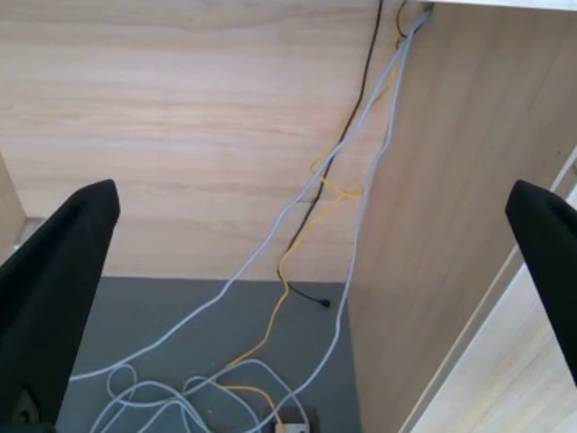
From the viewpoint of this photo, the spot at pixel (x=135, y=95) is 37 inches away.
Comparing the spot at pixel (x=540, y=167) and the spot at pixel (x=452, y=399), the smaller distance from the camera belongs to the spot at pixel (x=540, y=167).
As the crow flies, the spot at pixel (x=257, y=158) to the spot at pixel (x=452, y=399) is 22 inches.
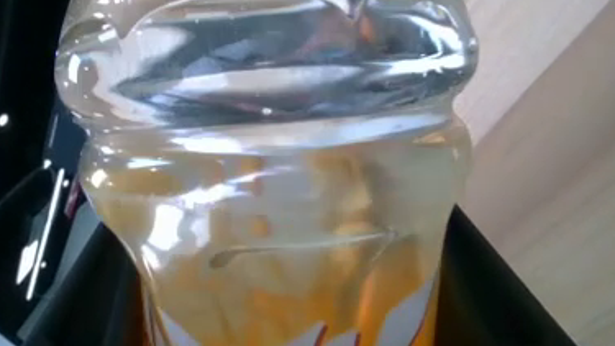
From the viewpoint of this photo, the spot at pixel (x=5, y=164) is 155 inches away.
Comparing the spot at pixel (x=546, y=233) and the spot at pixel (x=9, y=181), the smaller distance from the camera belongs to the spot at pixel (x=546, y=233).
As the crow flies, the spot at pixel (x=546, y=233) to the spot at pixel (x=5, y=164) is 173 inches.
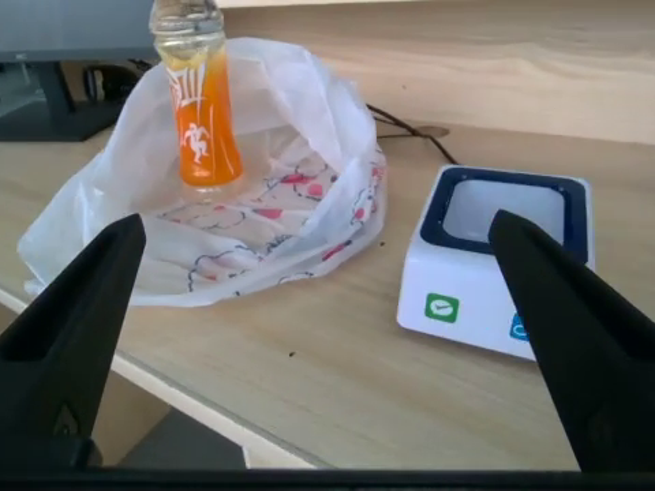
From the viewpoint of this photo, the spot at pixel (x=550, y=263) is 4 inches away.
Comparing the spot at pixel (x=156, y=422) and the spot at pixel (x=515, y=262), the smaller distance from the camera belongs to the spot at pixel (x=515, y=262).
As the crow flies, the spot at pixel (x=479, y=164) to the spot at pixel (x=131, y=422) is 46 inches.
